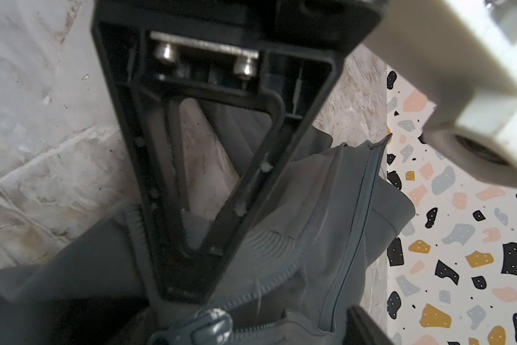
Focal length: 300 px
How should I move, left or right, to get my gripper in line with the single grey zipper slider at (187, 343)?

left

